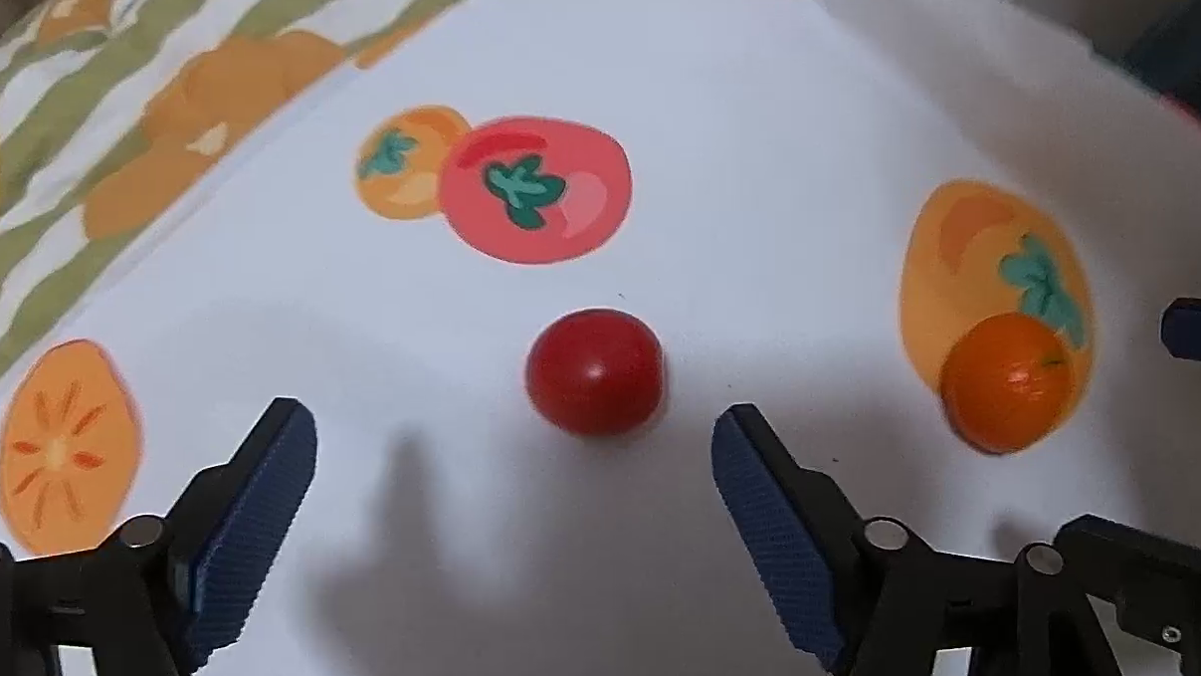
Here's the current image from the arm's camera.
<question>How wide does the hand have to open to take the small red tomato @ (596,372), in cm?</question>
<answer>3.3 cm</answer>
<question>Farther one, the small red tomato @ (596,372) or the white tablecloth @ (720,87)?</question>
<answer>The white tablecloth</answer>
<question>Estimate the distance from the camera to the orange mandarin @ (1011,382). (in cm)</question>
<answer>11.1 cm</answer>
